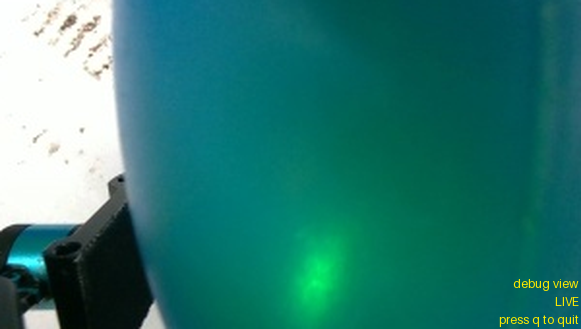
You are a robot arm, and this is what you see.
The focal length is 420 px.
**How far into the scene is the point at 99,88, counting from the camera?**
8.3 inches.

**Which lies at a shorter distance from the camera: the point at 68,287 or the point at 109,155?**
The point at 68,287.

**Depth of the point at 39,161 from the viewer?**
7.8 inches.

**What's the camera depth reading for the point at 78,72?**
8.4 inches.

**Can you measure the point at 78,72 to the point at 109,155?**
2.0 inches.

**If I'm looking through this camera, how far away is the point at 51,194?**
7.6 inches.

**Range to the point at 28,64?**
8.4 inches.

